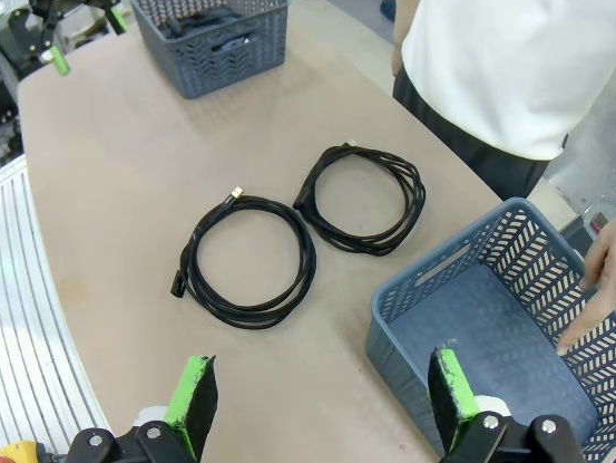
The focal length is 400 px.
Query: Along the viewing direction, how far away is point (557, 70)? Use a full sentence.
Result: The distance from the camera to point (557, 70) is 430 mm.
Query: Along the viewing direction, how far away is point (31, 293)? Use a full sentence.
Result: The estimated depth of point (31, 293) from the camera is 609 mm.
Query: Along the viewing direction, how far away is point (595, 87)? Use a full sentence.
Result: Looking through the camera, point (595, 87) is about 435 mm away.
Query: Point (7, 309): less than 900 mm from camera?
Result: yes
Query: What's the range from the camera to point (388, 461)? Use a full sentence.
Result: The depth of point (388, 461) is 370 mm.
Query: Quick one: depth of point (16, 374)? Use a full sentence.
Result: Measured from the camera, point (16, 374) is 531 mm away.
